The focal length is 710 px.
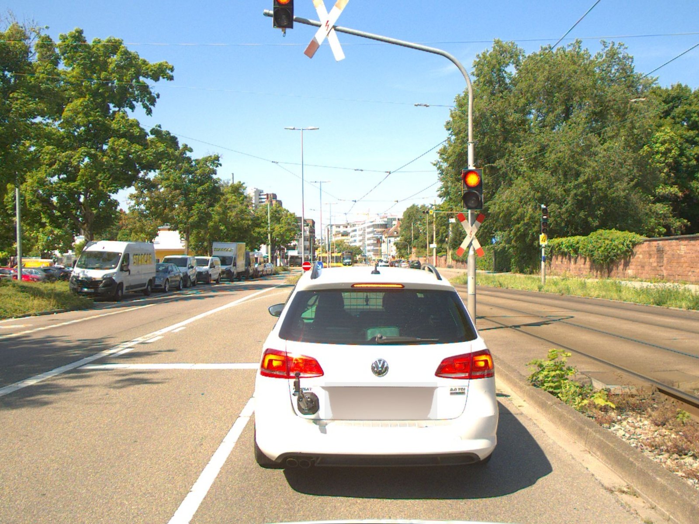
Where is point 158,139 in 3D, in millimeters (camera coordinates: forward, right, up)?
(34308, -9256, 5662)

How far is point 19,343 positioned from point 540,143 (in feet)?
148

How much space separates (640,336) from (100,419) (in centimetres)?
919

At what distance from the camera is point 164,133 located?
1495 inches

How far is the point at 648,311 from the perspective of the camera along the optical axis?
17727mm

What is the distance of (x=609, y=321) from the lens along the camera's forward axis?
15.0 meters

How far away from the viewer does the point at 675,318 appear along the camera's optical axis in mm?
15455

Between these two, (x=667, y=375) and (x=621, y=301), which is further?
(x=621, y=301)

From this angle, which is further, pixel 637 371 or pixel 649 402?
pixel 637 371

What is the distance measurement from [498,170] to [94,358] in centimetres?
4994

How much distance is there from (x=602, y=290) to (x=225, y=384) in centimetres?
1898

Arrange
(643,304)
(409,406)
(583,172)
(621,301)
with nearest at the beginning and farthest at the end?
(409,406) < (643,304) < (621,301) < (583,172)

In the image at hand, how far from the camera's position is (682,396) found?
287 inches

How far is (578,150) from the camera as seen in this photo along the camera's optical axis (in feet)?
166

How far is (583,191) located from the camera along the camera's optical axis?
5005 cm

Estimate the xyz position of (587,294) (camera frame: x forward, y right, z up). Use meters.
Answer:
(24.30, 8.26, -1.06)

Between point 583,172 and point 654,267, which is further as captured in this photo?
point 583,172

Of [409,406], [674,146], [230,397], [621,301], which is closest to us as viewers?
[409,406]

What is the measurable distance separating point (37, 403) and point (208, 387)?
6.17 ft

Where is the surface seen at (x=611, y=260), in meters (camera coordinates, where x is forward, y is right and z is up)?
(38.91, 14.58, 0.09)

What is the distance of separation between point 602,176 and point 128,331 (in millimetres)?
41740

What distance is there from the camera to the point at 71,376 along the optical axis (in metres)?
9.33

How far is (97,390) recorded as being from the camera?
27.1 feet
